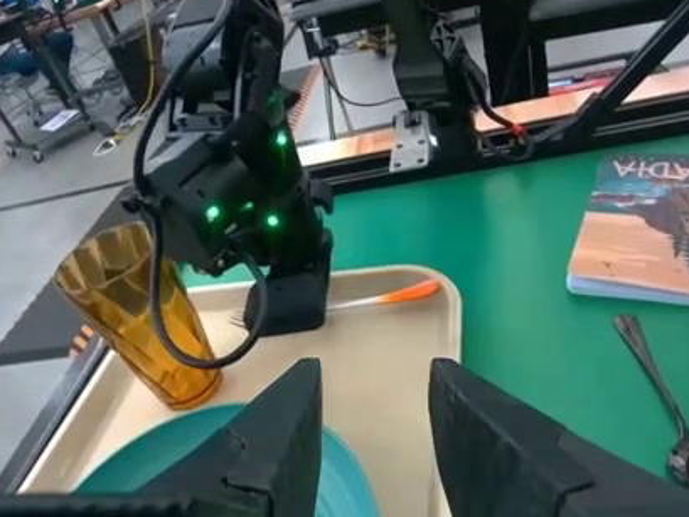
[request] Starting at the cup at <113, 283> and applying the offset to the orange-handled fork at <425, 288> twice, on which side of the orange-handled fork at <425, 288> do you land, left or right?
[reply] right
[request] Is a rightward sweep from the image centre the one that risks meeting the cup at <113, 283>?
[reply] no
